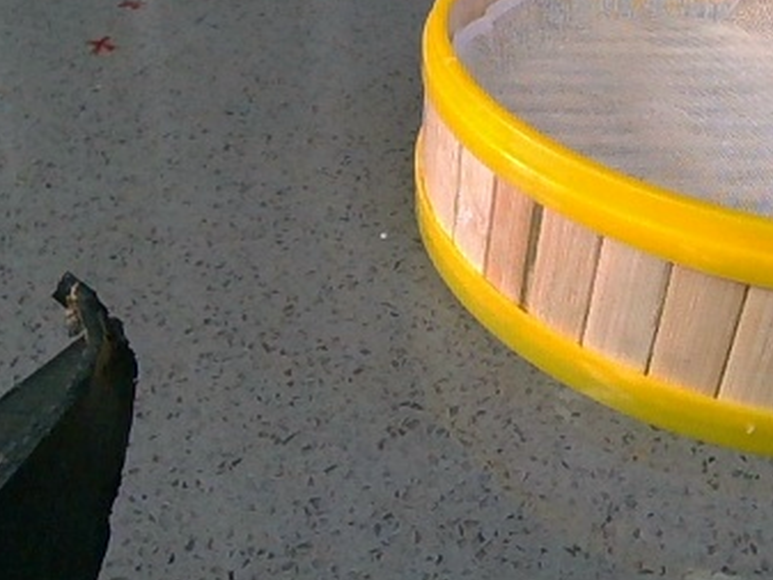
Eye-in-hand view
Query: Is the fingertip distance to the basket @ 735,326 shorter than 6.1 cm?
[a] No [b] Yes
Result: [a] No
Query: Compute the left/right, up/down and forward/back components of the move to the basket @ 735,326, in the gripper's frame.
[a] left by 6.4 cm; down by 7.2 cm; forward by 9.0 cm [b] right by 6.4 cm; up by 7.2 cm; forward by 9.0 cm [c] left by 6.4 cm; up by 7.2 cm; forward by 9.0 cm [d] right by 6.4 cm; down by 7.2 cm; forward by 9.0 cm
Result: [d] right by 6.4 cm; down by 7.2 cm; forward by 9.0 cm
